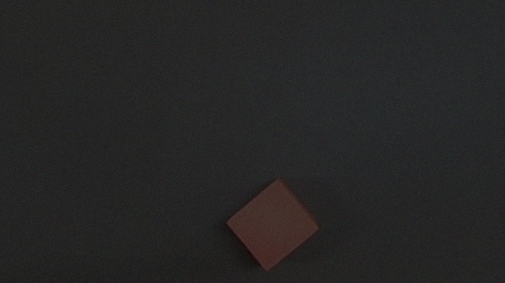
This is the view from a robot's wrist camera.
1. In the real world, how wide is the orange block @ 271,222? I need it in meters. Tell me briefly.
Somewhere near 0.068 m.
